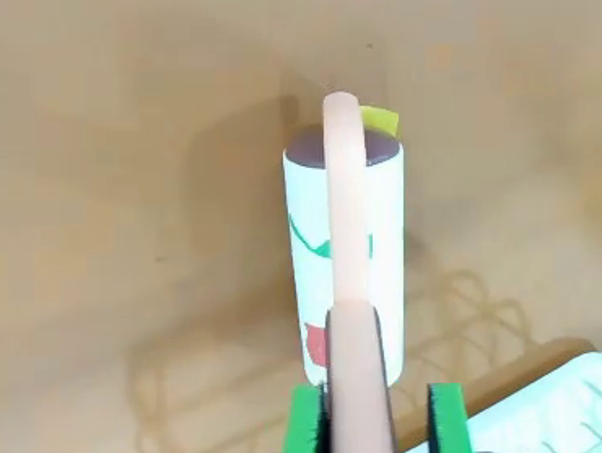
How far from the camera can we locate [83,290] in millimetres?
227

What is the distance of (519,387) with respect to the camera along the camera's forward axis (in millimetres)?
319

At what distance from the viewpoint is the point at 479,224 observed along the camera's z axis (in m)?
0.265

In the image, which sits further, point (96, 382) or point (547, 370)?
point (547, 370)

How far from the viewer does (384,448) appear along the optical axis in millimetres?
120

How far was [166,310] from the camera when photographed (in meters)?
0.240

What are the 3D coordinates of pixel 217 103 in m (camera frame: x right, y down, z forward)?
(-0.032, -0.046, 0.215)

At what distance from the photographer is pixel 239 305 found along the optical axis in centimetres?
24.8

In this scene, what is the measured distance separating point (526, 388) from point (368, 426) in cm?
22.9

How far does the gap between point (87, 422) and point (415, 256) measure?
0.169 metres

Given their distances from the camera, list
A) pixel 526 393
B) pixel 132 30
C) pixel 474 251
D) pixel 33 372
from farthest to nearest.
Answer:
1. pixel 526 393
2. pixel 474 251
3. pixel 33 372
4. pixel 132 30

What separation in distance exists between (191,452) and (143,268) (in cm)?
10.1

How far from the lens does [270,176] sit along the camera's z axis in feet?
0.761

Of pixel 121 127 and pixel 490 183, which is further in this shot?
pixel 490 183

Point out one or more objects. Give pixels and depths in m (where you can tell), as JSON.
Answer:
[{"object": "roll", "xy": [386, 224]}, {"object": "rack", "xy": [583, 434]}, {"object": "pink handle", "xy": [348, 351], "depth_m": 0.145}, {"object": "table", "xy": [65, 186], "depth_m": 0.211}]

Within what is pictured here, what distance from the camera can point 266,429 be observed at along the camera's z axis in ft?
0.907

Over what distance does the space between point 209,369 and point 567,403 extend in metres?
0.220

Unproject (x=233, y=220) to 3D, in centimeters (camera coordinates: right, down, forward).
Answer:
(-2.7, -0.2, 23.4)
